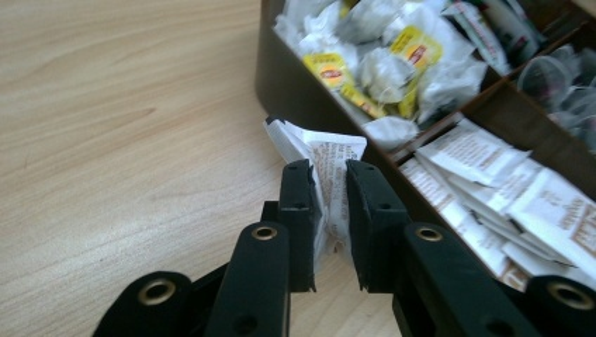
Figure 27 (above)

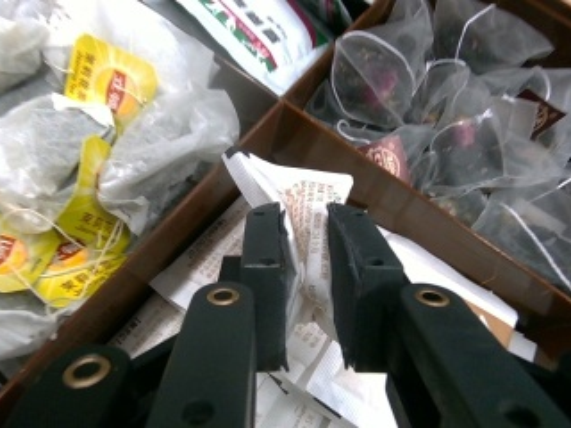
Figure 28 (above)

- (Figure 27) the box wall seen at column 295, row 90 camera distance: 16.9 cm.
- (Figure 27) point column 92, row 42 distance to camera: 20.9 cm.
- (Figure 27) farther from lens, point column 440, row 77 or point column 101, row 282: Point column 440, row 77.
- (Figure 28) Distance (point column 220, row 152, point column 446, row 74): 11.0 cm.
